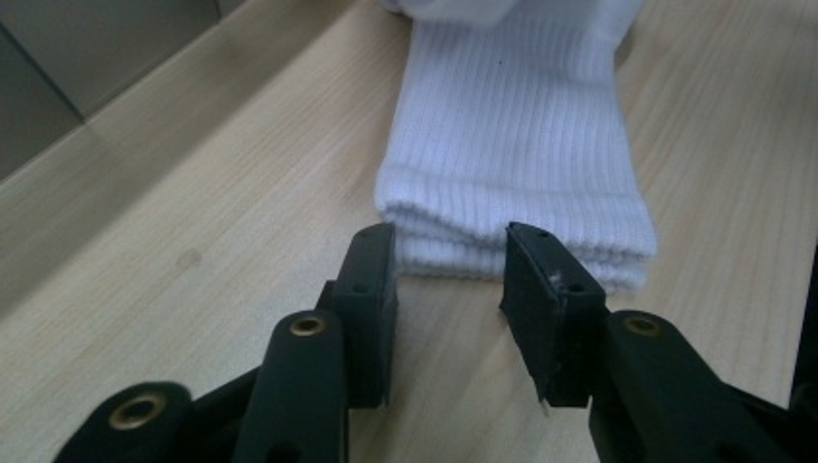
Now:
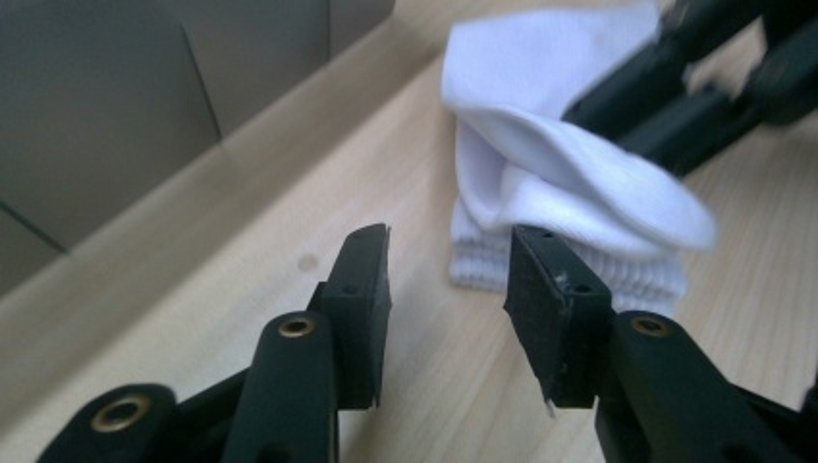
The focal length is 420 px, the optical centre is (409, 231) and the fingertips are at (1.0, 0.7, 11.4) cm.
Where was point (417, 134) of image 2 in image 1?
[329, 93]
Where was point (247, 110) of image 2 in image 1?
[114, 81]
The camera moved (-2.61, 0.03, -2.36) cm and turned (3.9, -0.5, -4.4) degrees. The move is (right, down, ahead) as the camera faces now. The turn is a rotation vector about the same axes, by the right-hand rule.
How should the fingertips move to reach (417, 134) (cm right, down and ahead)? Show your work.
Match in image 1: (329, 93)
Lens distortion: small
Without the rotation = (329, 93) rotated by (-3.9, 0.5, 4.4) degrees = (344, 119)
Disparity in x = 344 - 417 = -73 px
Pixels from centre = 344 - 409 = -65 px
Depth = (focal length * move right - pixels from centre * move ahead) / disparity = (420 * (-2.61) - (-65) * (-2.36)) / (-73) = (-1096.2 - 153.4) / (-73) = -1249.6 / (-73) = 17.1 cm
Right of the camera = (x - centre x) * depth / focal length = (417 - 409) * 17.1 / 420 = 0.3 cm
Down from the camera = (y - centre y) * depth / focal length = (134 - 231) * 17.1 / 420 = -3.9 cm
From the fingertips = (right, down, depth) - fingertips = (0.3, -3.9, 17.1) - (1.0, 0.7, 11.4) = (-0.7, -4.6, 5.7) cm
Would the fingertips close on that exact spot? no
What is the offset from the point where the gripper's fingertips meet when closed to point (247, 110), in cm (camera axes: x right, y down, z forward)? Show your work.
Match in image 1: (114, 81)
Lens distortion: small
Without the rotation = (114, 81) rotated by (-3.9, 0.5, 4.4) degrees = (137, 92)
Disparity in x = 137 - 247 = -110 px
Pixels from centre = 137 - 409 = -272 px
Depth = (focal length * move right - pixels from centre * move ahead) / disparity = (420 * (-2.61) - (-272) * (-2.36)) / (-110) = (-1096.2 - 641.92) / (-110) = -1738.12 / (-110) = 15.8 cm
Right of the camera = (x - centre x) * depth / focal length = (247 - 409) * 15.8 / 420 = -6.1 cm
Down from the camera = (y - centre y) * depth / focal length = (110 - 231) * 15.8 / 420 = -4.6 cm
From the fingertips = (right, down, depth) - fingertips = (-6.1, -4.6, 15.8) - (1.0, 0.7, 11.4) = (-7.1, -5.3, 4.4) cm
Would the fingertips close on that exact spot? no
